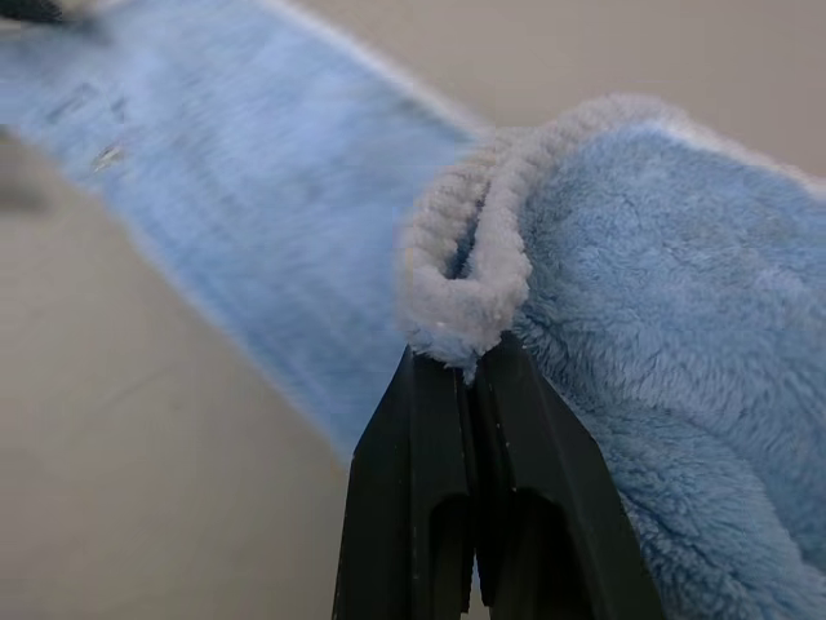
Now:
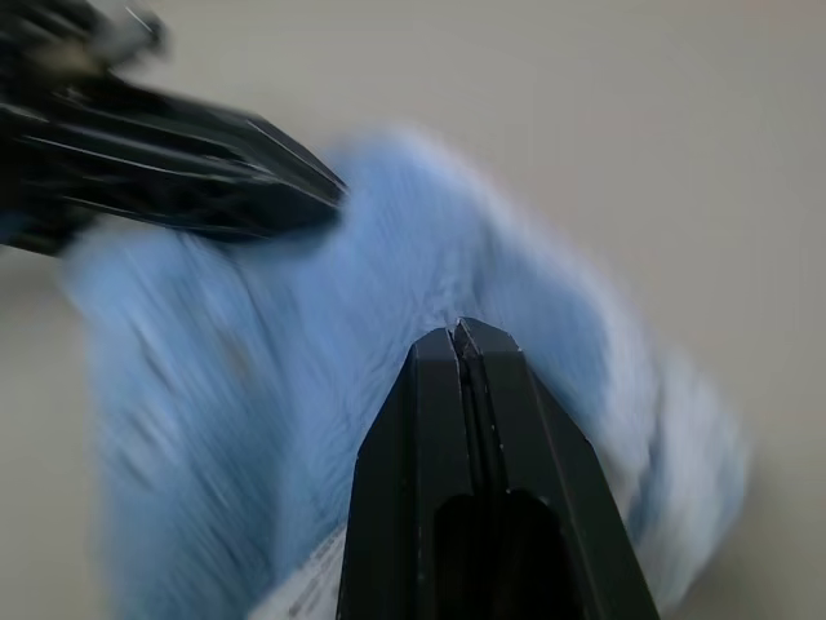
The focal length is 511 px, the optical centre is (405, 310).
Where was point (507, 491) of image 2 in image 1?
on the gripper
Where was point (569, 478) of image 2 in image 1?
on the gripper
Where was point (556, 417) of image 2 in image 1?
on the gripper
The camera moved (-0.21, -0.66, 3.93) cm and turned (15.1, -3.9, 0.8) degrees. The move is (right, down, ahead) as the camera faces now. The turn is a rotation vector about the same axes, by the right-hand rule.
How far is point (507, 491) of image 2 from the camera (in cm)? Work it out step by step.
Same point in image 1: it moves with the camera, so can't triangulate
Depth ≈ 5.8 cm
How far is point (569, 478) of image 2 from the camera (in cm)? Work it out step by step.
Same point in image 1: it moves with the camera, so can't triangulate
Depth ≈ 6.1 cm
